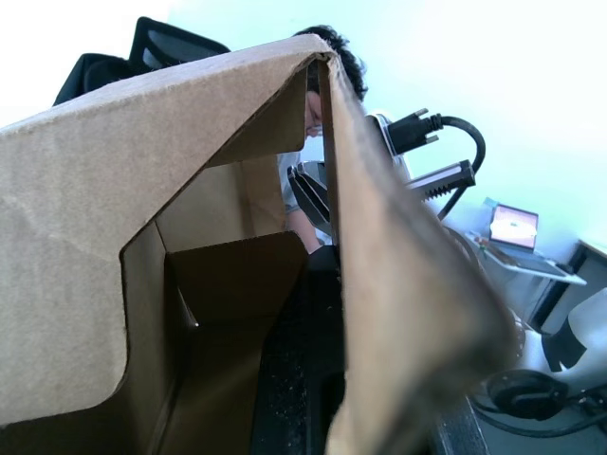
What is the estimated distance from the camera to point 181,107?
53mm

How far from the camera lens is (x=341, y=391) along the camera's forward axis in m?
0.067

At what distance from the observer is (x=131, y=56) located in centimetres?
91.6

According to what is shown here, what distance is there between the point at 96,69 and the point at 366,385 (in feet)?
3.423

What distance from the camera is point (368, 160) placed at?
0.067 metres

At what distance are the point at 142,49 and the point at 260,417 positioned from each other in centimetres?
105.8

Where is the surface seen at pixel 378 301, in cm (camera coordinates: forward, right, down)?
(6.1, 1.2, 1.2)

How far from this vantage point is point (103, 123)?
0.051 m

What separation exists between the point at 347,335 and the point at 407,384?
0.62 inches

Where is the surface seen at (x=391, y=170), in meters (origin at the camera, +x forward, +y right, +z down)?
(0.067, 0.016, -0.010)

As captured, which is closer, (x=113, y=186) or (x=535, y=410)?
(x=113, y=186)

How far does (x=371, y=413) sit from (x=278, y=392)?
0.017 meters

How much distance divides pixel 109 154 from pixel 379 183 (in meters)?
0.042

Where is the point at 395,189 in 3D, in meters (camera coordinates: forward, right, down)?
(0.064, 0.016, -0.006)

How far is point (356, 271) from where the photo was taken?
0.220ft

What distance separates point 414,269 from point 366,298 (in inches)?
0.40

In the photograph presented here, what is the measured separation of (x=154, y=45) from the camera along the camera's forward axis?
925 millimetres

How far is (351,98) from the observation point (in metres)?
0.070

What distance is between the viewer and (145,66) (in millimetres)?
936

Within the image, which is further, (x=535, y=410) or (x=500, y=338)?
(x=535, y=410)
